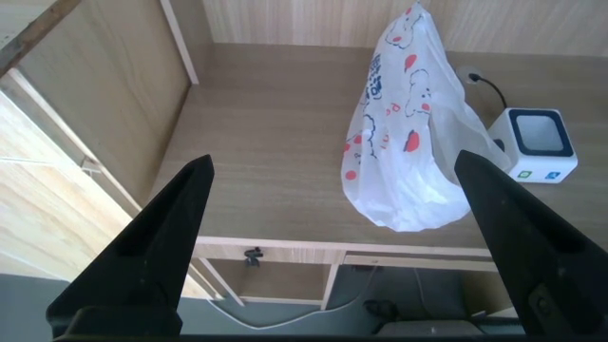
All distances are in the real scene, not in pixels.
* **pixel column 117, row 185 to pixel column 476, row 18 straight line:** 70 centimetres
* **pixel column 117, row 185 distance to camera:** 45 centimetres
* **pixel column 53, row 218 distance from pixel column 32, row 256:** 34 centimetres
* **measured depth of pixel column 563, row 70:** 65 centimetres
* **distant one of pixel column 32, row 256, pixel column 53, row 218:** pixel column 32, row 256
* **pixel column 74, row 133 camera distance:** 36 centimetres
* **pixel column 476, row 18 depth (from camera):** 62 centimetres
